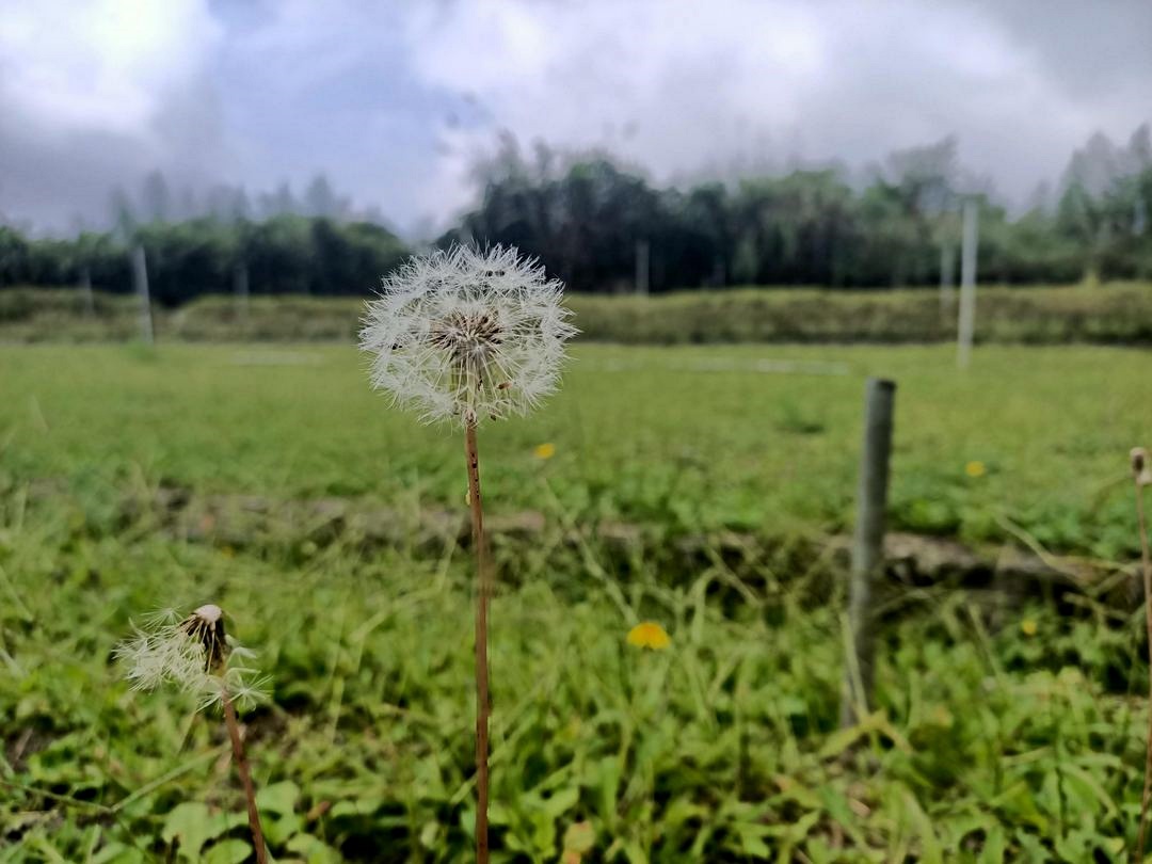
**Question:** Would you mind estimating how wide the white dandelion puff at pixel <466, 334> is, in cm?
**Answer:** 4.7 centimeters

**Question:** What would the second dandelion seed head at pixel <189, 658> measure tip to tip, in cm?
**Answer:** 3.3 centimeters

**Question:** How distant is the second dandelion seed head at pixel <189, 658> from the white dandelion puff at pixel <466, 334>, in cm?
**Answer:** 9.6 centimeters

